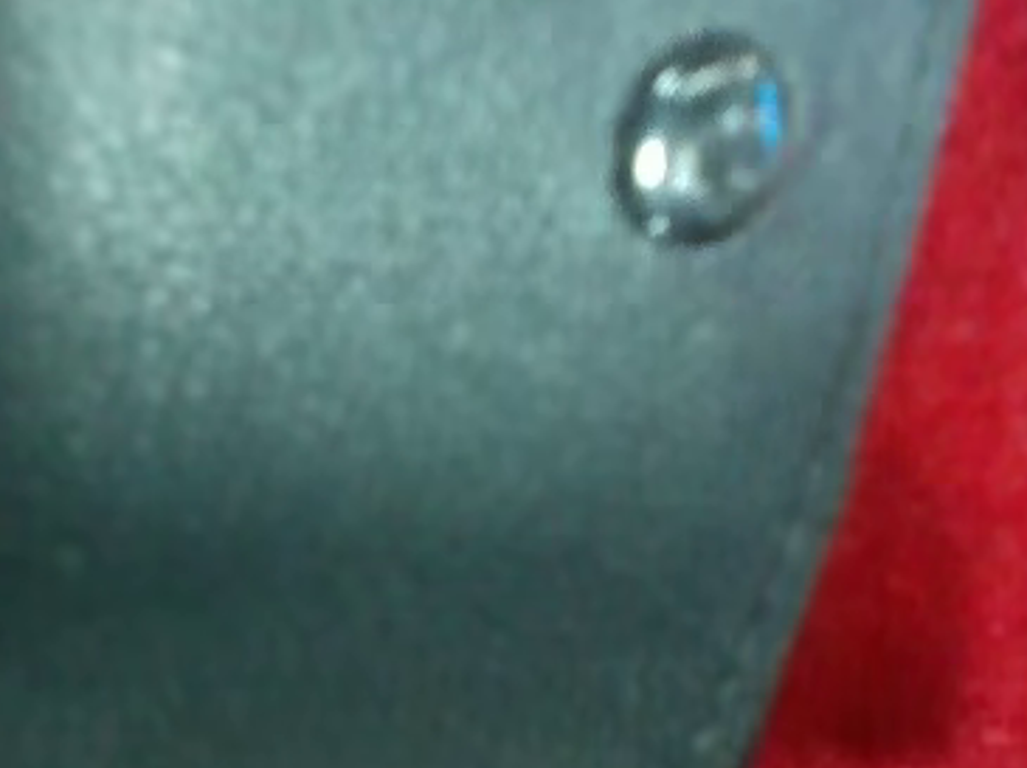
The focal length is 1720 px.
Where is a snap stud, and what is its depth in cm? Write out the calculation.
Position in the image: (702, 133)
Edges: (624, 216), (777, 63)
Size in pixels = √((777 − 624)² + (216 − 63)²) = 216 px
Physical size ≈ 1.0 cm
Distance from the camera = focal length × physical size ÷ size in pixels = 1720 × 1.0 ÷ 216 = 8.0 cm
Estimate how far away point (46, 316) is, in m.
0.074
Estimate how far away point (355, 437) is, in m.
0.080
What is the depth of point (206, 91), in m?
0.072
